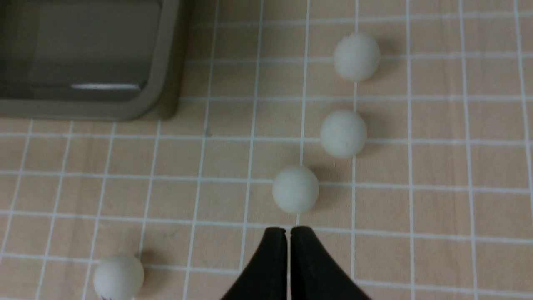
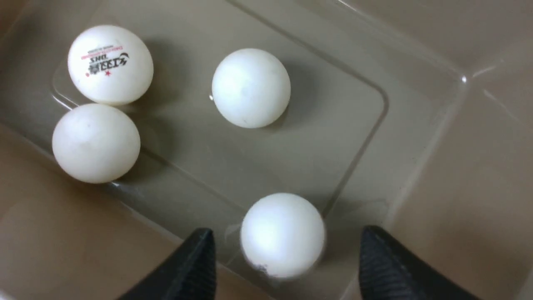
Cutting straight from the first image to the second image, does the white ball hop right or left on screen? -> left
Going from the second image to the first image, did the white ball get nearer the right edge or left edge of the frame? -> right edge
